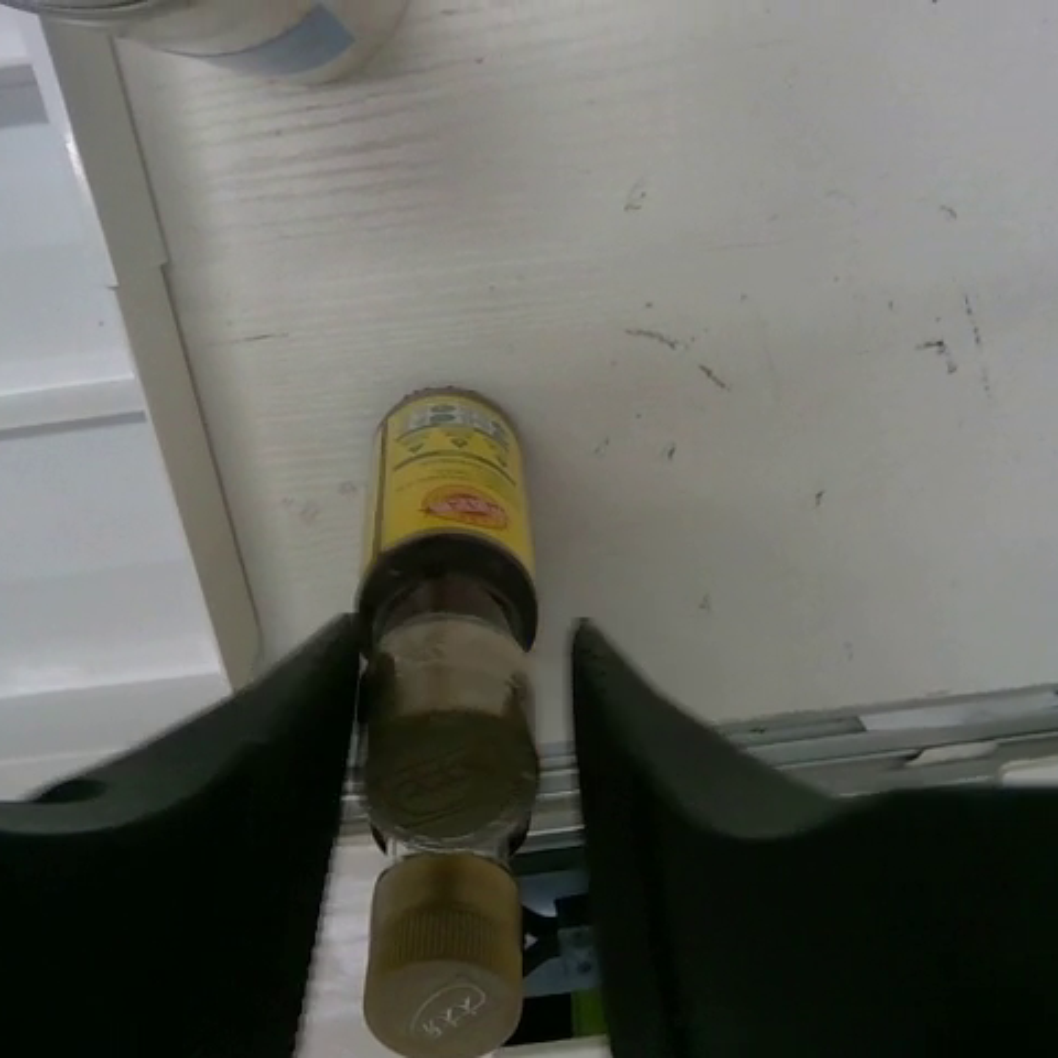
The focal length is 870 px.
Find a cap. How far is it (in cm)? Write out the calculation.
Location: (444, 990)
Opposite edges: (369, 955), (521, 955)
Size in the image = 521 − 369 = 152 px
True size ≈ 2.7 cm
Distance = focal length × true size / size in the image = 870 × 2.7 / 152 = 15.5 cm
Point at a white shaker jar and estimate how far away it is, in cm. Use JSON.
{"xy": [287, 38], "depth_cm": 14.7}
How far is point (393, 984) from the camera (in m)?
0.145
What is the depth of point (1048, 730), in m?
0.327
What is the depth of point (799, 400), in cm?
26.1
